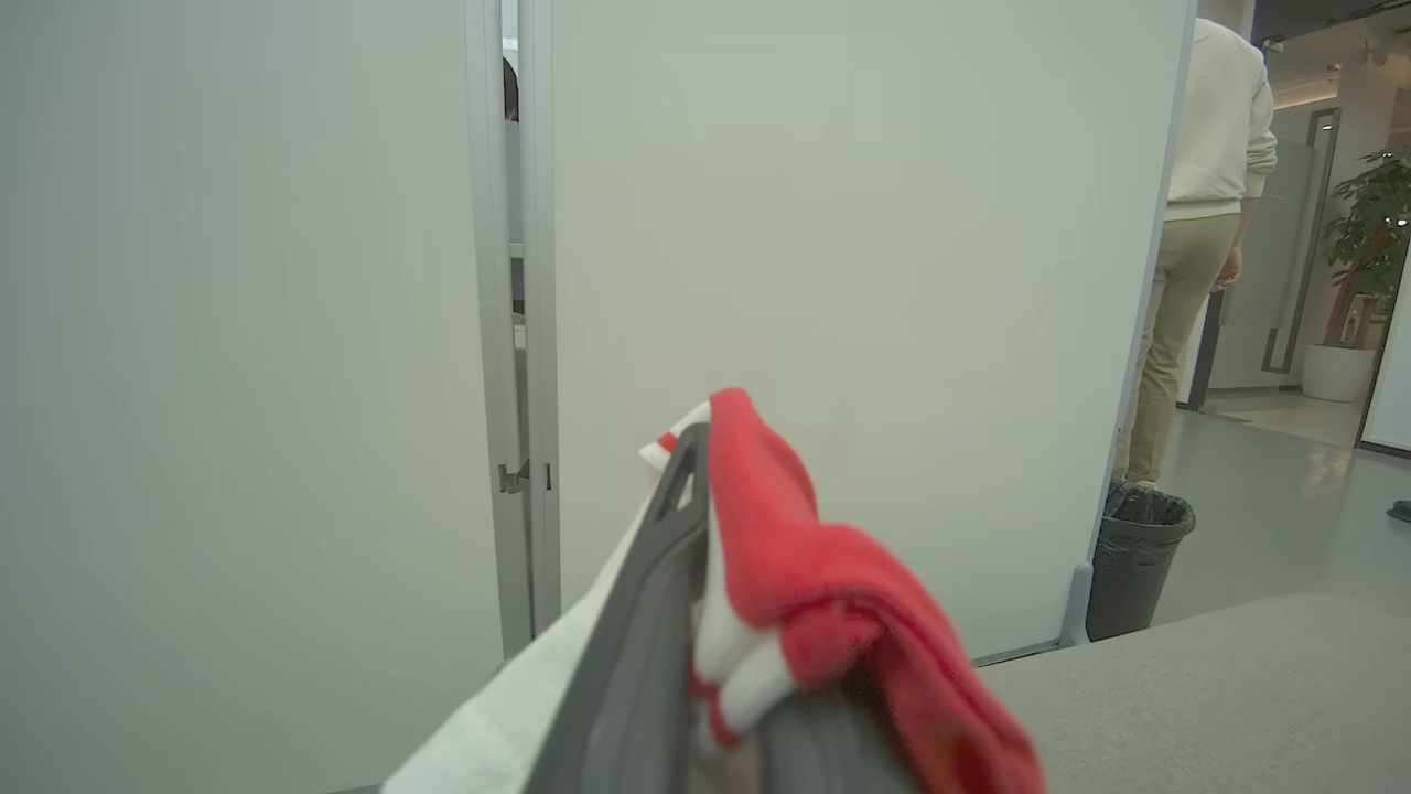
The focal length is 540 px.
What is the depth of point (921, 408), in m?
0.823
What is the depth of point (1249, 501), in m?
1.992
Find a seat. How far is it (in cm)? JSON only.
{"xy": [1212, 685], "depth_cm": 48.4}
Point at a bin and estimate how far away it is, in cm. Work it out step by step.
Location: (1142, 561)
Endpoints: (1094, 558), (1167, 573)
Span in the image = sqrt((1167 - 1094)^2 + (573 - 558)^2) = 75 px
Physical span ≈ 14.1 cm
Depth = focal length * physical span / span in the image = 540 * 14.1 / 75 = 101.5 cm
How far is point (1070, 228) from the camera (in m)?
0.841
